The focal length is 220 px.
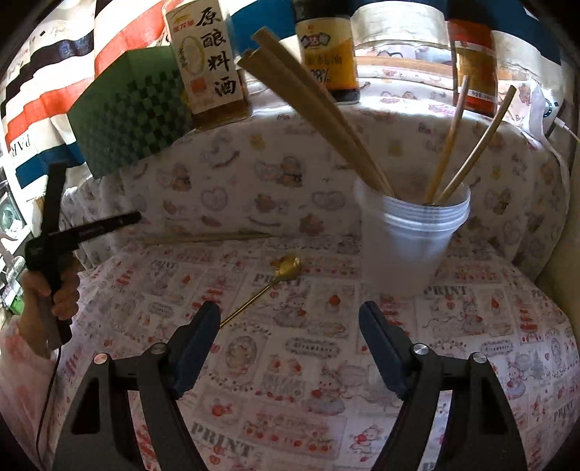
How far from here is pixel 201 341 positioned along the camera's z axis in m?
0.084

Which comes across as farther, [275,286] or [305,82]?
[275,286]

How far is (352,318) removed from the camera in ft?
0.595

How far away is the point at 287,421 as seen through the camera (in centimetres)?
12.2

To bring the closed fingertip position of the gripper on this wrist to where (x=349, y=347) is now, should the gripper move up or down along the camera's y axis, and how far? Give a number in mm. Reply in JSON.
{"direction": "down", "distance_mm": 47}

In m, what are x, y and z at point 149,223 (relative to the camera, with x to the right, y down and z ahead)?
(-0.222, -0.034, 0.301)

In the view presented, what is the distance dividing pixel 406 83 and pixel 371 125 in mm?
145

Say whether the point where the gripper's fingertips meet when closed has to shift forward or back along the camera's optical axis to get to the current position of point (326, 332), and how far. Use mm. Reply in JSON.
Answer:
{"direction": "forward", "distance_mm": 46}

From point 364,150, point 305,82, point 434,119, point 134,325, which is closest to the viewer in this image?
point 305,82

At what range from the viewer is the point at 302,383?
14.5cm

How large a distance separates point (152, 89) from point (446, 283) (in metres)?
0.371

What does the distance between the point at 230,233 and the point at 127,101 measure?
8.50 inches

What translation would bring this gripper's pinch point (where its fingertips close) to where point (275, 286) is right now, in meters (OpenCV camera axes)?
(-0.016, 0.006, 0.094)

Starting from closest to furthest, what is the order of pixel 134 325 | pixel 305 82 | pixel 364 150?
1. pixel 305 82
2. pixel 364 150
3. pixel 134 325

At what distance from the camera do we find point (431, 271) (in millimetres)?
163

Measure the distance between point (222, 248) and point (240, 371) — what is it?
0.549 feet

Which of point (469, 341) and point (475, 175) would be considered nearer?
point (469, 341)

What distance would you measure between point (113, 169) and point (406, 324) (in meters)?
0.388

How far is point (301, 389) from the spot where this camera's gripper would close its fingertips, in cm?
7.4

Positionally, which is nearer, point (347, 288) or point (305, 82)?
point (305, 82)

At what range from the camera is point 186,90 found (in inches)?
6.88

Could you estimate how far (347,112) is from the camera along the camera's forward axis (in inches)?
6.64

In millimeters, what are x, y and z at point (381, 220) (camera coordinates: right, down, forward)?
(61, -16, 140)

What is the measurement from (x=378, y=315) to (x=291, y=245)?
7.07 inches

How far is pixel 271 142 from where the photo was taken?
19.7 centimetres

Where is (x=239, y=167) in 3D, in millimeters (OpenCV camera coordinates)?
(-53, -81, 221)

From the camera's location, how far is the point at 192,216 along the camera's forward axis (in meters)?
0.273
